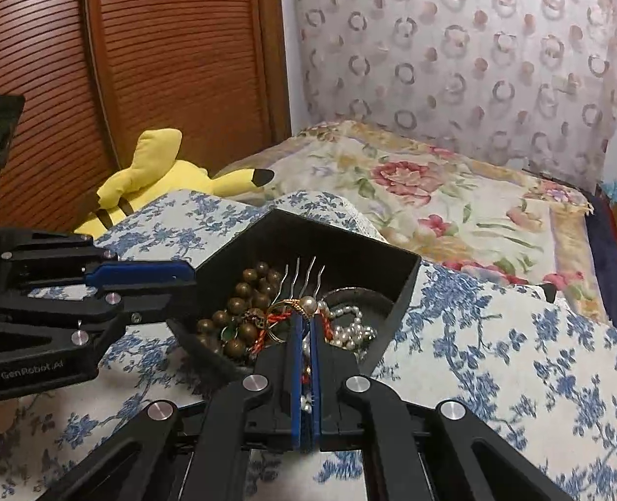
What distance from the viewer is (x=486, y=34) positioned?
1.206 meters

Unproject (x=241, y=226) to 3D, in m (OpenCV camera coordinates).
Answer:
(-0.075, -0.027, 0.337)

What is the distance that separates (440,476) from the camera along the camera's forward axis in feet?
0.174

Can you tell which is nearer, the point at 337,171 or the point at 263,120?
the point at 337,171

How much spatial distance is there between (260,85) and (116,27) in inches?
27.68

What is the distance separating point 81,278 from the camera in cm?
12.9

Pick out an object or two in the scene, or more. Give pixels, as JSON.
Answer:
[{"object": "gold pearl ring", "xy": [301, 306]}]

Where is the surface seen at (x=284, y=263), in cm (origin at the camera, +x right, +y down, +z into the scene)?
(-2.1, 1.1, 26.2)

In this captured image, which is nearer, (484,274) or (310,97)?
(484,274)

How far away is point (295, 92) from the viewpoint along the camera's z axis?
2051 millimetres

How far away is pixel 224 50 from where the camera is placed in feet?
3.049

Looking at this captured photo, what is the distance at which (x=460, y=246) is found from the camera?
70.2 centimetres

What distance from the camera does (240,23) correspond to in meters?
0.934

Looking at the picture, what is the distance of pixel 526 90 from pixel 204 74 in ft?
5.707

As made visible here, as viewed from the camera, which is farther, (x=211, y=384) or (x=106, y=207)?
(x=106, y=207)

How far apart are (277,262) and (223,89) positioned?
3.319 ft

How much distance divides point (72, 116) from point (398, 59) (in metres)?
1.801

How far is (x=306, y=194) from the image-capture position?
30.58 inches
